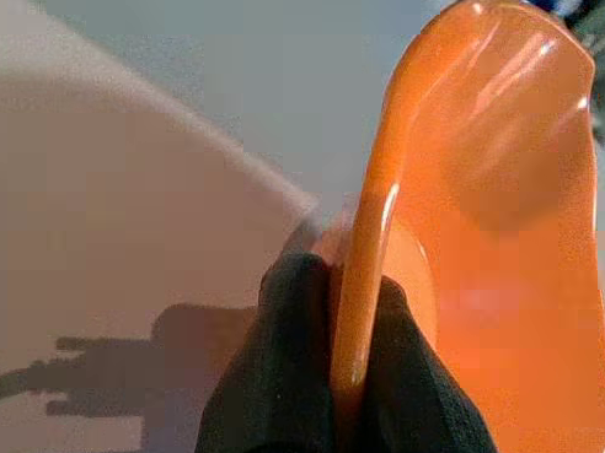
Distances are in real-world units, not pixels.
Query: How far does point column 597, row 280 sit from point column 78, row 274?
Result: The distance is about 187 mm.
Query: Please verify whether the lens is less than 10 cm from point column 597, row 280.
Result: nope
